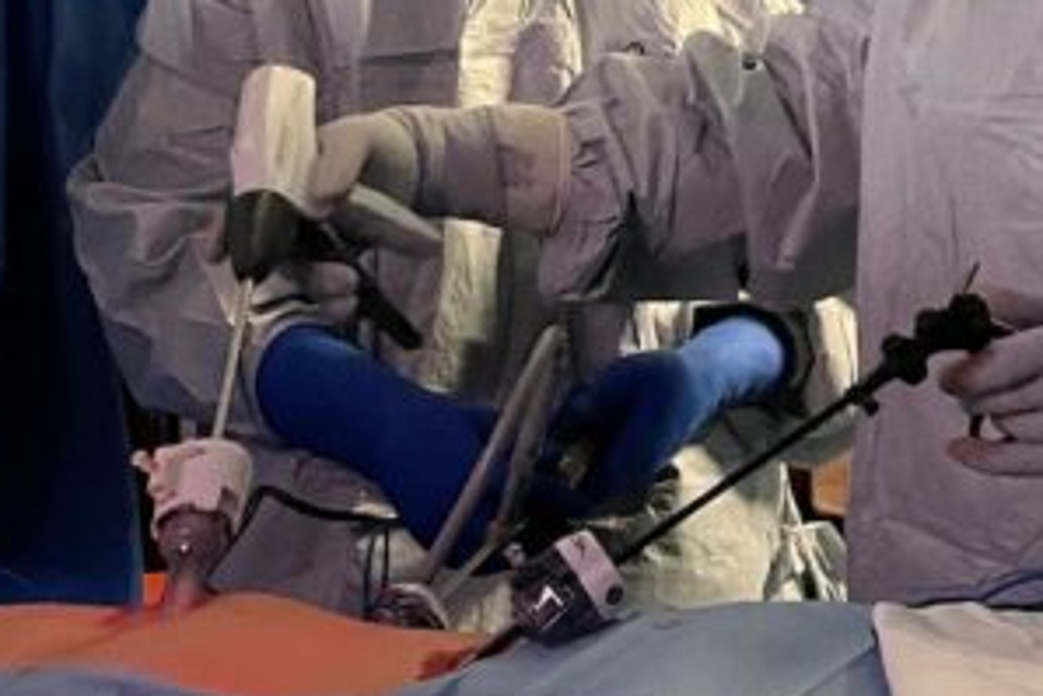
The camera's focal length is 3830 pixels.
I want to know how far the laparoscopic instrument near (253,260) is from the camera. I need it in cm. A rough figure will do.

192 cm from the camera.

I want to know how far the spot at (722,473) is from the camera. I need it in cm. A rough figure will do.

216 cm from the camera.

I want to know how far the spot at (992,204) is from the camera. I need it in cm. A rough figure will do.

190 cm from the camera.

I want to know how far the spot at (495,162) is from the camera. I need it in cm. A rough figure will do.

202 cm from the camera.

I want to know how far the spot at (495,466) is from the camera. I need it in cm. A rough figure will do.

185 cm from the camera.

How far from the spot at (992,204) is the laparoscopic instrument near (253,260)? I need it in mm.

It comes to 371 mm.

